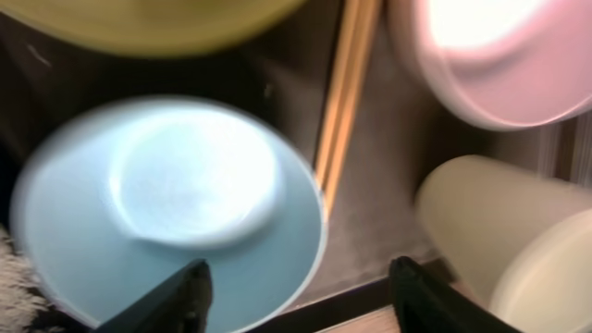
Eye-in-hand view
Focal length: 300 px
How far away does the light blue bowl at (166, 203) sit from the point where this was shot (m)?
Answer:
0.167 m.
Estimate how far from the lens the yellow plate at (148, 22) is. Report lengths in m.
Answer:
0.131 m.
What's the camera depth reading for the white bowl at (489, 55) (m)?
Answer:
0.167 m.
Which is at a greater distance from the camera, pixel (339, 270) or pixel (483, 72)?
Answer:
Pixel (339, 270).
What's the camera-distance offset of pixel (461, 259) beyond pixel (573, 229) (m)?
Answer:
0.037 m.
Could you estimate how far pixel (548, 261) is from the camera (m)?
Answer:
0.120 m.
